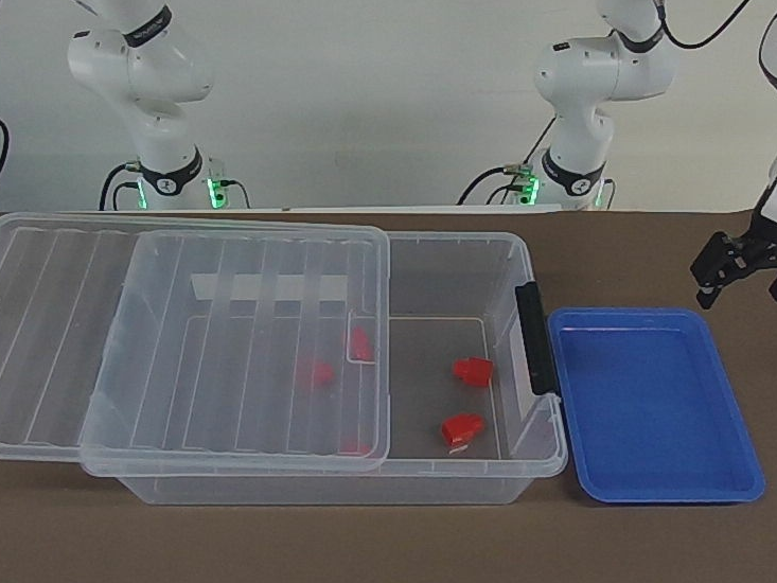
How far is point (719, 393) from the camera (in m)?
1.01
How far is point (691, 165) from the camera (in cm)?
198.4
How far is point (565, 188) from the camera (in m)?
1.32
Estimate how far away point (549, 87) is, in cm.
113.7
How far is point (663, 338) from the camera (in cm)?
107.9
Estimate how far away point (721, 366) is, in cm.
102.5
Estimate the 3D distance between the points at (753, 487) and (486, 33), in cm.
122.7
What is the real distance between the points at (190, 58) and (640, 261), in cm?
86.2
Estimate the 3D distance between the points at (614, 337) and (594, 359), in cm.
6.2
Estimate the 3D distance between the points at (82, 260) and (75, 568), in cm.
41.8
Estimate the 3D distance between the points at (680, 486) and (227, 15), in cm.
140.6
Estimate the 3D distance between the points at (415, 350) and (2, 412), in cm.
59.2
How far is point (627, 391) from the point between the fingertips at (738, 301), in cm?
29.0
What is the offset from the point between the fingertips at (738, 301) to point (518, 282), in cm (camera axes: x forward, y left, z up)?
19.9, 21.2, 3.9
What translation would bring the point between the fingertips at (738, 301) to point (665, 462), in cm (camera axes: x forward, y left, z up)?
19.3, -0.1, -22.5
